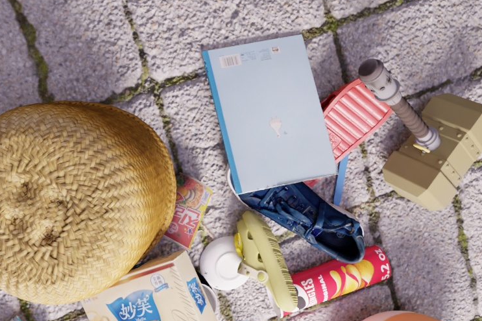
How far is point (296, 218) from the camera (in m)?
0.96
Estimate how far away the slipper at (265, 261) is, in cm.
105.0
